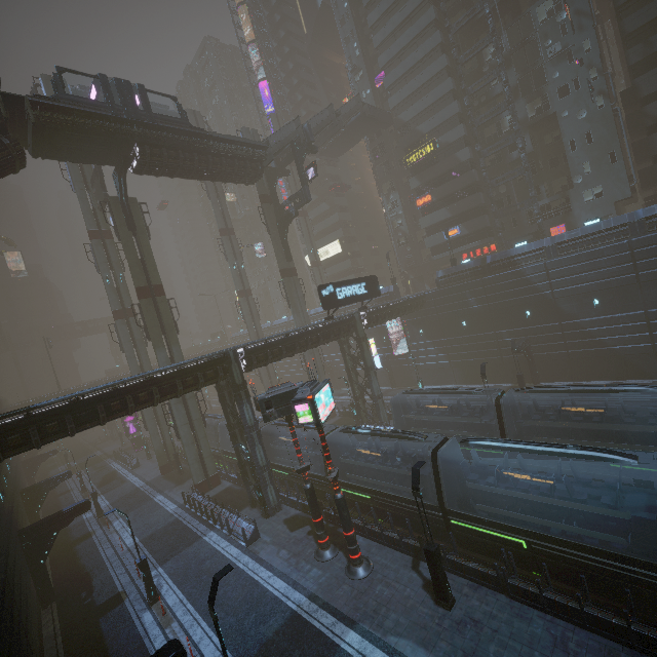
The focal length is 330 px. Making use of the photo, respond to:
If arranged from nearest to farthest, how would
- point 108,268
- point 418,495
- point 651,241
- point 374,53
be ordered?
point 418,495, point 651,241, point 108,268, point 374,53

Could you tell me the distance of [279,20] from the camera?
6172cm

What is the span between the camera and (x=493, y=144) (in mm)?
42906

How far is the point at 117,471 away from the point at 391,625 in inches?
1702

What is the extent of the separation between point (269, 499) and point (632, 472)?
20770 millimetres

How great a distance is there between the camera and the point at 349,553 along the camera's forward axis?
1623 centimetres

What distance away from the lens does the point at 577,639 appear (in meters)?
10.9

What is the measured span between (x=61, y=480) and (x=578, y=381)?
49.5 metres

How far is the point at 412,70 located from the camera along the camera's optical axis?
4538cm

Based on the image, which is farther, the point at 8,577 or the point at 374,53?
the point at 374,53

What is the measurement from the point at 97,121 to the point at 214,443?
98.4 ft

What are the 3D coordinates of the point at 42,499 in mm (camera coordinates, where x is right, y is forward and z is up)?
(-25525, 29328, -15260)

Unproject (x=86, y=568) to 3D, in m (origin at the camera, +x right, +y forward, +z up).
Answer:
(-16.89, 22.95, -16.75)

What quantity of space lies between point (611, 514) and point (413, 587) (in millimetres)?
8447

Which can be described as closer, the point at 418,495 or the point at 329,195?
the point at 418,495

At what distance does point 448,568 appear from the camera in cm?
1477

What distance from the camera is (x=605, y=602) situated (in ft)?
41.6

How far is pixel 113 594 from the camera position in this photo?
1942cm

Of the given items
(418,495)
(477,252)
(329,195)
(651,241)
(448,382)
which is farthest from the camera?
(329,195)

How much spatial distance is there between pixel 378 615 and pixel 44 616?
65.9 feet

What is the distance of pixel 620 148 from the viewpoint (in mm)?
34906

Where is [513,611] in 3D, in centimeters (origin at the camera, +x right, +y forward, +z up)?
(698, 1237, -1065)

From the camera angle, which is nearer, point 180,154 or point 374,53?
point 180,154
